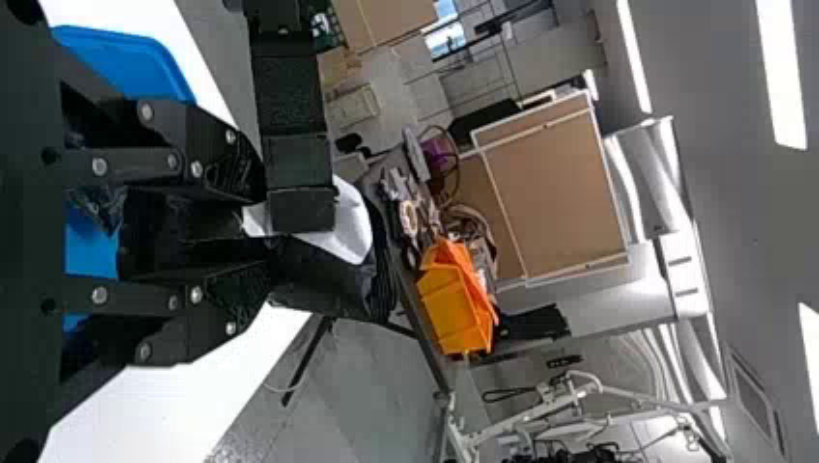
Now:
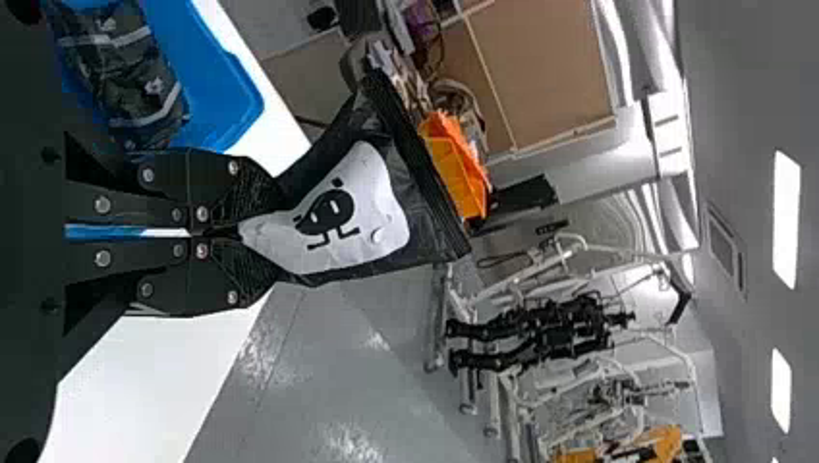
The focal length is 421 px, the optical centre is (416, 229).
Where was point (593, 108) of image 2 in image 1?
[605, 245]
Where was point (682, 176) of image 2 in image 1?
[701, 318]
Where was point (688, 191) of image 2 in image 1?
[709, 335]
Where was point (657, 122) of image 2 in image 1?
[670, 262]
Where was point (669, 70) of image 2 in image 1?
[678, 213]
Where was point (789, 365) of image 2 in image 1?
out of view
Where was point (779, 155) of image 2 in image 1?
[803, 307]
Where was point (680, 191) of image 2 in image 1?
[701, 334]
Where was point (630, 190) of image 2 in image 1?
[647, 328]
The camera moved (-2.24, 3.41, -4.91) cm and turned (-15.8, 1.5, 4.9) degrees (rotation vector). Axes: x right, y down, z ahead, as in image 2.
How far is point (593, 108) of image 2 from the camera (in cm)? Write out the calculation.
In image 1: (605, 245)
Lens distortion: small
Corrected for the turn = (605, 245) rotated by (15.8, -1.5, -4.9) degrees = (594, 111)
Parallax in y = 111 - 108 = 3 px, too small to triangulate
Depth by eye ~ 338.1 cm
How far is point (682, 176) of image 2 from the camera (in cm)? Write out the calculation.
In image 1: (701, 318)
Lens distortion: small
Corrected for the turn = (701, 318) rotated by (15.8, -1.5, -4.9) degrees = (683, 177)
Parallax in x = 683 - 682 = 1 px, too small to triangulate
Depth by eye ~ 464.0 cm
